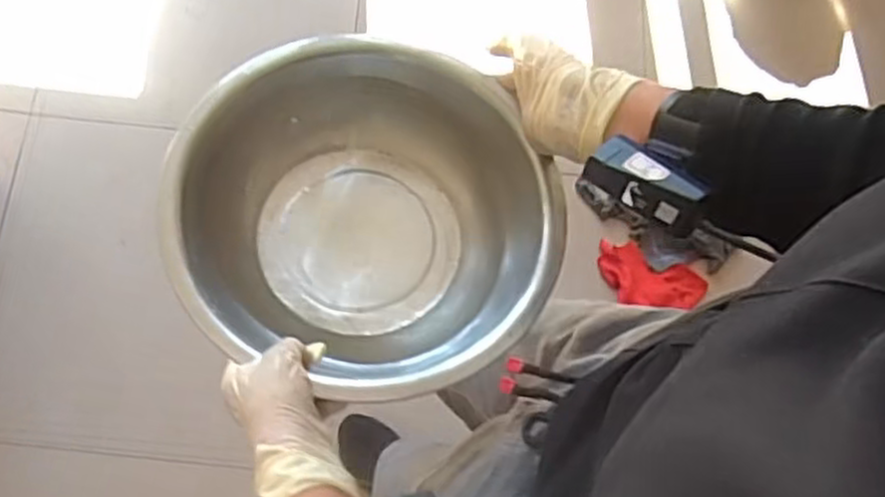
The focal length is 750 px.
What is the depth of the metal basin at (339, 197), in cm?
61.8
